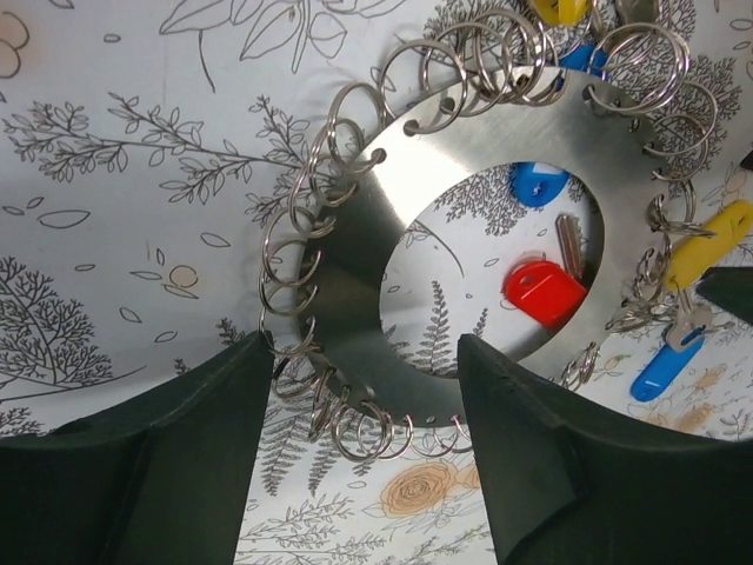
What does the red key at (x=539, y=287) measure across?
2.1 cm

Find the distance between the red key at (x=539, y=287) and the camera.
17.2 cm

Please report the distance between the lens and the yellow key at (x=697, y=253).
19.3 cm

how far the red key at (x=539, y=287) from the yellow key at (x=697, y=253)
7.9 cm

